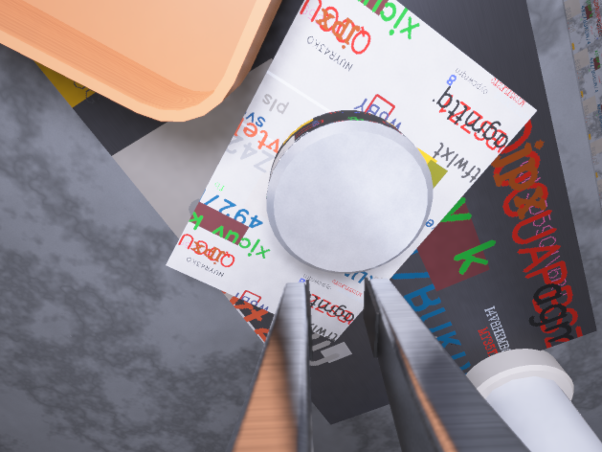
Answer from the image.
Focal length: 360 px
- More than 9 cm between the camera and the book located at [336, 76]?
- Yes.
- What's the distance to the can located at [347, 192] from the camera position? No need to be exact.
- Around 18 cm.
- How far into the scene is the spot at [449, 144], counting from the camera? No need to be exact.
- Around 20 cm.
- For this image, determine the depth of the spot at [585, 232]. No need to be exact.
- Around 26 cm.
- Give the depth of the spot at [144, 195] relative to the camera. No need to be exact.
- Around 24 cm.
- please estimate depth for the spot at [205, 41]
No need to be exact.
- Around 19 cm.
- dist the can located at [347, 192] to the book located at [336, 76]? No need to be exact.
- Around 6 cm.
